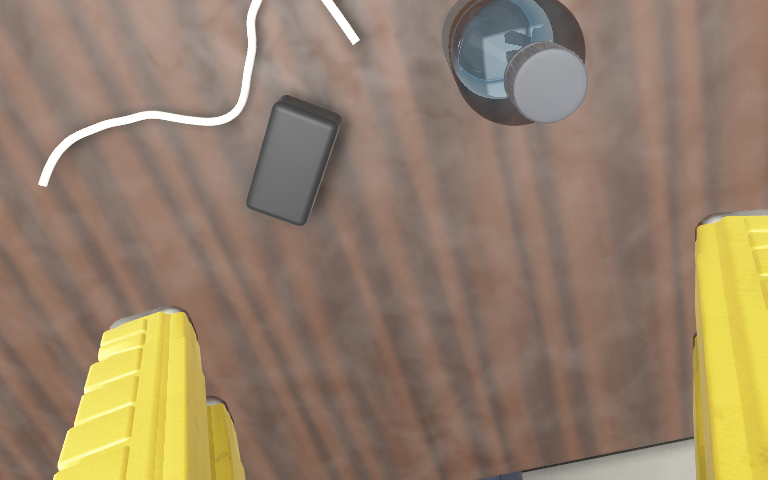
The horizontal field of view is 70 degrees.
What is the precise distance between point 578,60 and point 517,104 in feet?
0.090

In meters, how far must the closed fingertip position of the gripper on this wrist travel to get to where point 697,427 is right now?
0.060

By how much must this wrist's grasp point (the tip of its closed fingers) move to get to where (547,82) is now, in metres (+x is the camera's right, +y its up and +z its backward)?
(0.050, 0.086, -0.074)

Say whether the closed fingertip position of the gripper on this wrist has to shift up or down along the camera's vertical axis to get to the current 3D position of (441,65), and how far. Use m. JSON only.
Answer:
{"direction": "up", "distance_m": 0.154}

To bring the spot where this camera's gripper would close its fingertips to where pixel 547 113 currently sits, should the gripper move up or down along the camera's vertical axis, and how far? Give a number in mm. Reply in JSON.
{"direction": "up", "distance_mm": 75}

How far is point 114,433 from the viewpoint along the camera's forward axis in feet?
0.319

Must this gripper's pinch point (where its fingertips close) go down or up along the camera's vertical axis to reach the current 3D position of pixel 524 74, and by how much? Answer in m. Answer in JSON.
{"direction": "up", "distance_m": 0.089}

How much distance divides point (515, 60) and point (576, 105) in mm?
31

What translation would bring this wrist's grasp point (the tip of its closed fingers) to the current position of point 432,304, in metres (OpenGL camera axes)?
(0.029, -0.034, -0.356)

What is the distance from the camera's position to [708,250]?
11.3cm

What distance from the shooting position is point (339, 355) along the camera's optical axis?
1.738 ft

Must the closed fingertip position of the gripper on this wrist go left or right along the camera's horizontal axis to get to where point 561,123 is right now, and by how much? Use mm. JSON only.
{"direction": "right", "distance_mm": 122}

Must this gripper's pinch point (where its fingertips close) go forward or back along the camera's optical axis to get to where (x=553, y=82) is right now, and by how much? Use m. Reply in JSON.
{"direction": "forward", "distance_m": 0.074}

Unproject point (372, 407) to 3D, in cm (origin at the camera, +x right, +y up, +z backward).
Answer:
(-1.2, -16.9, -55.6)

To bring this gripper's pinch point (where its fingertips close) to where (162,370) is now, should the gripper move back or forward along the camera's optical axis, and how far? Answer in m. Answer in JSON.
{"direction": "back", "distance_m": 0.029}

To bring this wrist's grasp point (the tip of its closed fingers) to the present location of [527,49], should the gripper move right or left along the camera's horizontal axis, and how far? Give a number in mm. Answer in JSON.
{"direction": "right", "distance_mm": 44}

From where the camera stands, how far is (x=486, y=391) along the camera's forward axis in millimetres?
541

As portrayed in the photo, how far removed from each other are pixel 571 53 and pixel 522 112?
0.092 feet

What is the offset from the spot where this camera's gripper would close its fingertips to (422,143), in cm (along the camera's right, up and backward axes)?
(1.6, 10.1, -29.2)

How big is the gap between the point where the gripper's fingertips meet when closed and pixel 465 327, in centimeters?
37.5
